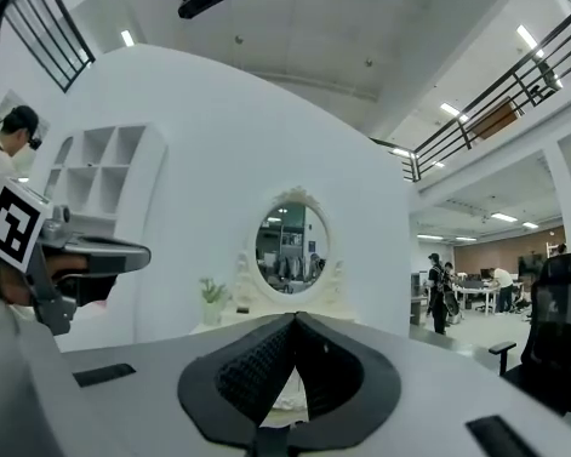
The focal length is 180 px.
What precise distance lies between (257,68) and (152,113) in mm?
4204

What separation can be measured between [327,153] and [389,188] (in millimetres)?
554

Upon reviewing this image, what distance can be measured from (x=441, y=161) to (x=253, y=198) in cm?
365.0

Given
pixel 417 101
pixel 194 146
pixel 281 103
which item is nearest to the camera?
pixel 194 146

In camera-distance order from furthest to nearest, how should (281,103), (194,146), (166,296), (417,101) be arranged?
(417,101)
(281,103)
(194,146)
(166,296)

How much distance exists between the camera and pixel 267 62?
3.640m

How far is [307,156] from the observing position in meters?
1.218

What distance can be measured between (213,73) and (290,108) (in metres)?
0.832

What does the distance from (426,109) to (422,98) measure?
717mm

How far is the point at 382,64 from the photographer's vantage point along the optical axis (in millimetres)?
3092

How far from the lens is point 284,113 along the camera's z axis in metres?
1.287

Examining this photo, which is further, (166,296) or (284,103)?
(284,103)

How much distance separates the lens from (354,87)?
158.24 inches

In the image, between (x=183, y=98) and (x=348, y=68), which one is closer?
(x=183, y=98)

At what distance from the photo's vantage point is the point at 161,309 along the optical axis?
92.3 cm

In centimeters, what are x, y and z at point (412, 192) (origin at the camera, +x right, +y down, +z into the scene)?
(257.8, -73.6, 320.1)

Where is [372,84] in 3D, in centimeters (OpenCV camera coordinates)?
(226.4, -379.9, 374.2)

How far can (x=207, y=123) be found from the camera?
1189 mm

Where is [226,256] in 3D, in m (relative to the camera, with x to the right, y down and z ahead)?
(-0.342, 0.161, 1.022)

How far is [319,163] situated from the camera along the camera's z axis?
3.997 feet

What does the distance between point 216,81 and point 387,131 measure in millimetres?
4783

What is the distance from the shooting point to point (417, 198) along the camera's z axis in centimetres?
312.1
